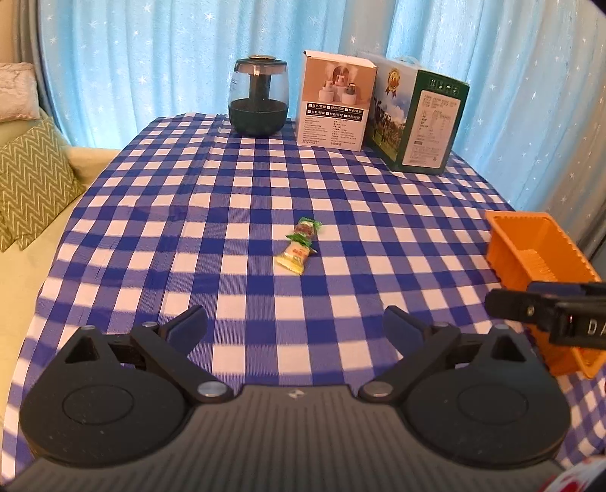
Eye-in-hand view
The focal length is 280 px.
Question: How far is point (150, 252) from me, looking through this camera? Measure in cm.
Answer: Maybe 29.9 centimeters.

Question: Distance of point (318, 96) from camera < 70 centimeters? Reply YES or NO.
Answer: YES

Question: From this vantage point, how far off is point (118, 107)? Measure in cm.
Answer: Somewhere near 85.7 centimeters.

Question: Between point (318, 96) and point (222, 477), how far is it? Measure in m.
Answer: Straight line: 0.546 meters.

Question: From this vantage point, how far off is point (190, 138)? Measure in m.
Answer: Roughly 0.532 meters.

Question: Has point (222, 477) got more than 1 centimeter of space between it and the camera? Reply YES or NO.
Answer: YES

